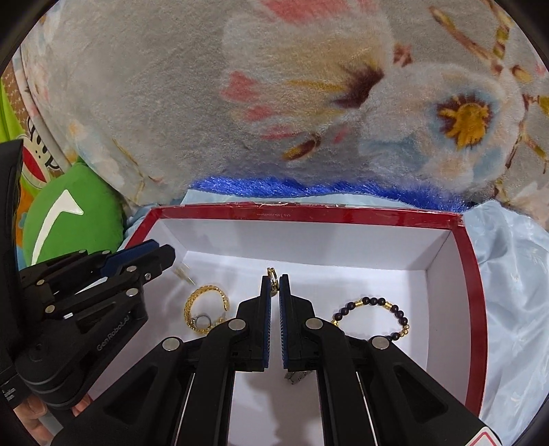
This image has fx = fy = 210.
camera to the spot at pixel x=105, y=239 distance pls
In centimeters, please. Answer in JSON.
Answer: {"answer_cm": 35}
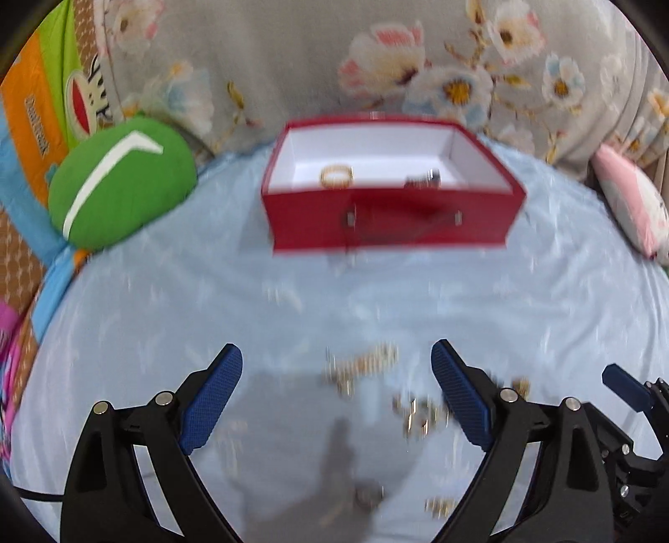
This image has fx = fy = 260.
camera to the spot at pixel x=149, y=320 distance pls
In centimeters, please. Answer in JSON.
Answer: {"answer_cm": 25}
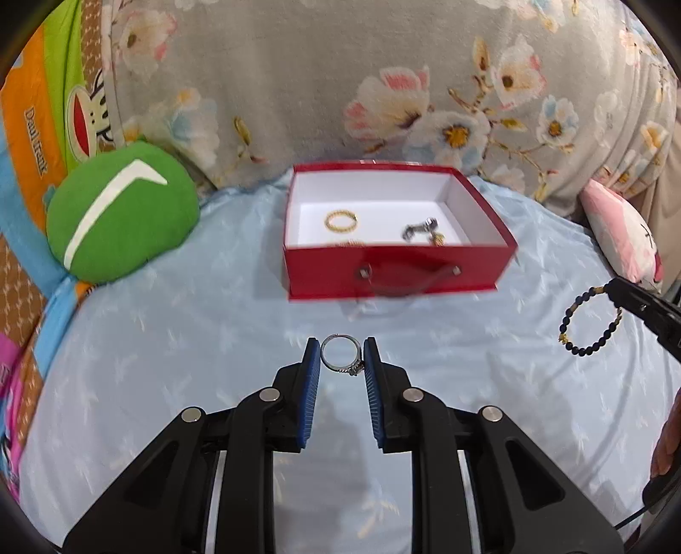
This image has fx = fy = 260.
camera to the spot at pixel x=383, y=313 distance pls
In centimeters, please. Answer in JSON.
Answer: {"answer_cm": 34}
